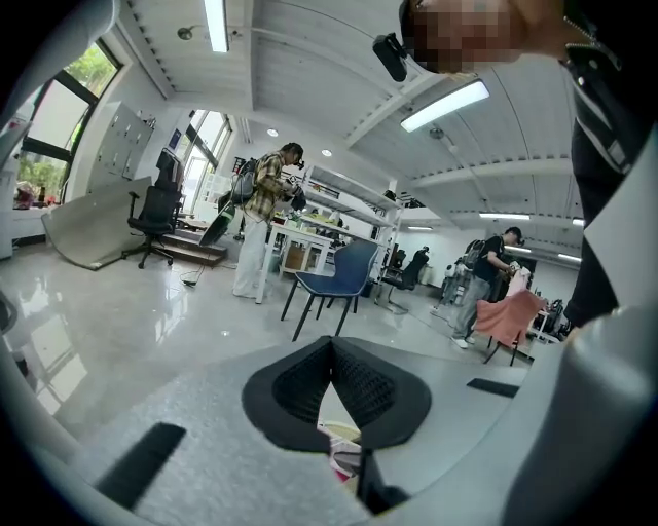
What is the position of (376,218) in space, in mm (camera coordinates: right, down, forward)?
(895, -809, 2818)

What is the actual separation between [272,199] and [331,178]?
1688 mm

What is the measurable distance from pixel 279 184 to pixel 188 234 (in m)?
2.25

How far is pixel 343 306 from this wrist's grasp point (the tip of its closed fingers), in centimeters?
193.8

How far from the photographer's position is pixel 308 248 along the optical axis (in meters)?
2.23

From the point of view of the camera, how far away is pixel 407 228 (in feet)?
20.29

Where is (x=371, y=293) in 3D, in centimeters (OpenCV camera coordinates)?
(77.9, 59.5, 278.0)

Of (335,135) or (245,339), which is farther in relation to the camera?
(335,135)

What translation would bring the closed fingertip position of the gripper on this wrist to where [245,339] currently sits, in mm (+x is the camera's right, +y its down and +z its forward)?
(-543, 448, 753)

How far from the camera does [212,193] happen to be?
4888mm

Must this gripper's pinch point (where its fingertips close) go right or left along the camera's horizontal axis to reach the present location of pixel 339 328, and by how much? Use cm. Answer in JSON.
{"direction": "right", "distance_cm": 7.3}

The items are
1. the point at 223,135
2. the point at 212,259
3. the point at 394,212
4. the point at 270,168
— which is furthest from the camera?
the point at 223,135

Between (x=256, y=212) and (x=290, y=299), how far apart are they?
0.78 meters

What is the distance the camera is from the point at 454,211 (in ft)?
13.32

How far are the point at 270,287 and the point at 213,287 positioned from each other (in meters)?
0.69

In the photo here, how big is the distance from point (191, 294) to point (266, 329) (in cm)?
77.5

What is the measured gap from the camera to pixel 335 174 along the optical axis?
2.37m

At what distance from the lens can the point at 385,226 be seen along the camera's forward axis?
10.631 ft

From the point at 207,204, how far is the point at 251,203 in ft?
16.86

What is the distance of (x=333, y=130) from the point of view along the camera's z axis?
8.442 ft

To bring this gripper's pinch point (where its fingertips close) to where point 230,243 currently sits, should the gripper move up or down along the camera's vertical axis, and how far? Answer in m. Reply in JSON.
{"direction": "up", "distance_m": 0.363}

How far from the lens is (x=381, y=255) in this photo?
3.23 m

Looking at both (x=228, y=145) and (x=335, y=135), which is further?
(x=228, y=145)

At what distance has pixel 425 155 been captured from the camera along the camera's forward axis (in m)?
2.43

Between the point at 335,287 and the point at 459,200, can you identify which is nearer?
the point at 335,287

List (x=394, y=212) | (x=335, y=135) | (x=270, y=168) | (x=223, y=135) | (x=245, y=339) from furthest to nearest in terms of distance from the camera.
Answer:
(x=223, y=135), (x=394, y=212), (x=335, y=135), (x=270, y=168), (x=245, y=339)

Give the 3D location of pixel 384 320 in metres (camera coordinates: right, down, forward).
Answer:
(0.705, 0.763, 1.881)
